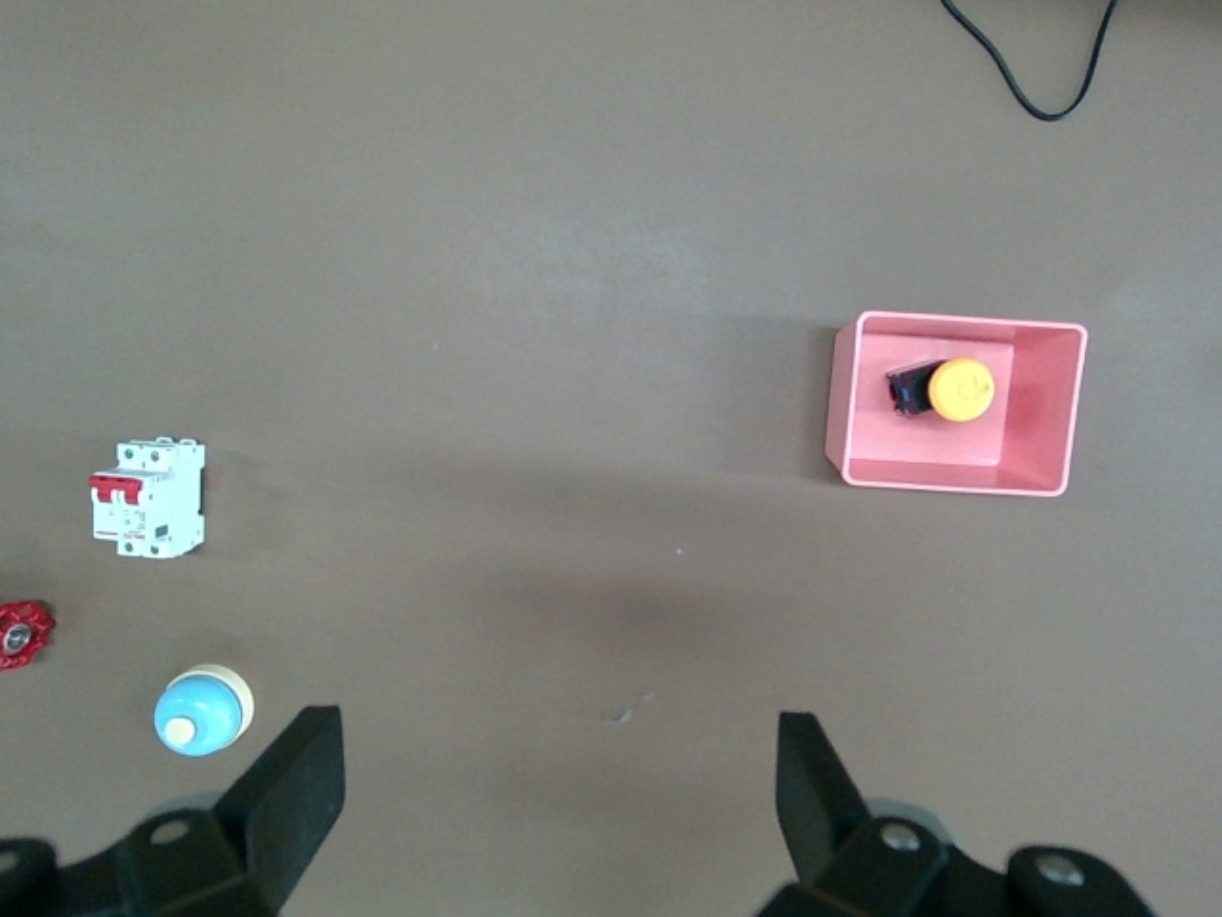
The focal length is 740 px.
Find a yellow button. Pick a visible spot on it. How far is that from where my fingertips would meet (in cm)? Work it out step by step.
Where the fingertips would meet: pixel (567, 730), depth ~ 16.4 cm
Yellow button: pixel (961, 383), depth ~ 44.6 cm
Ahead = object depth - fingertip depth = 44.6 - 16.4 = 28.2 cm
Right of the fingertips ~ 22.0 cm
Down from the fingertips ~ -10.7 cm
Distance = sqrt(ahead**2 + right**2 + down**2) = sqrt(28.2**2 + 22.0**2 + (-10.7)**2) = 37.3 cm
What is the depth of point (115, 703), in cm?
56.4
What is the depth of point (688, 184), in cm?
51.0
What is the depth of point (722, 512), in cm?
54.2
